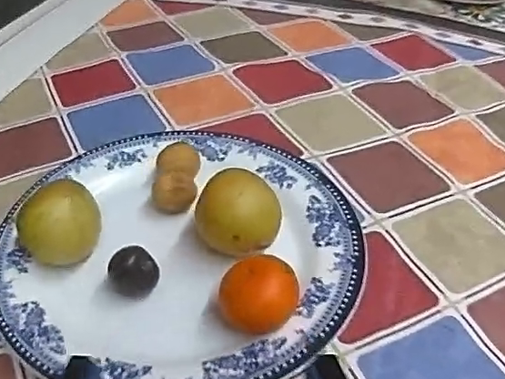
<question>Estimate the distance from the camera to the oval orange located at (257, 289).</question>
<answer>about 0.267 m</answer>
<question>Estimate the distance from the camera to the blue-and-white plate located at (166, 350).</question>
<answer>about 0.279 m</answer>
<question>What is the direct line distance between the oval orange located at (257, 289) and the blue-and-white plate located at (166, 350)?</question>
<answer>about 0.056 m</answer>
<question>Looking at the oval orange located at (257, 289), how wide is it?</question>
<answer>about 0.041 m</answer>
